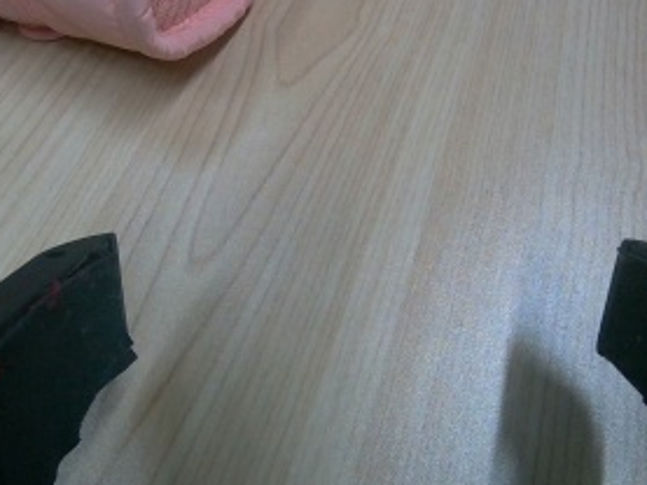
How much farther the point at x=295, y=3 is than the point at x=309, y=259 from the camera: 44 mm.
From where the picture was taken, the point at x=522, y=213 is about 123 mm away.
Measured in 3D, the distance from the point at x=286, y=143 to the point at x=638, y=136 is 94 mm.
In the real scene, the point at x=309, y=259 and the point at x=575, y=8 are separated by 122 mm, point to point.
distance from the point at x=522, y=213 to the point at x=295, y=3 is roughly 97 mm
The depth of the point at x=638, y=136 is 135 mm.
